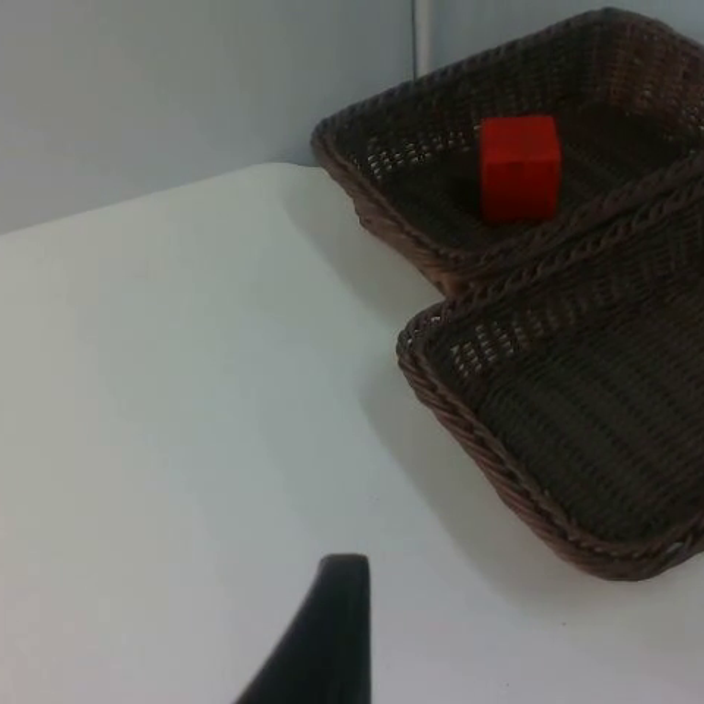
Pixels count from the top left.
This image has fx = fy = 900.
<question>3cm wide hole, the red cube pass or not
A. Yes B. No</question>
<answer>B. No</answer>
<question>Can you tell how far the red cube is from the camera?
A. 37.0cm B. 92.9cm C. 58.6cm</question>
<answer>C. 58.6cm</answer>
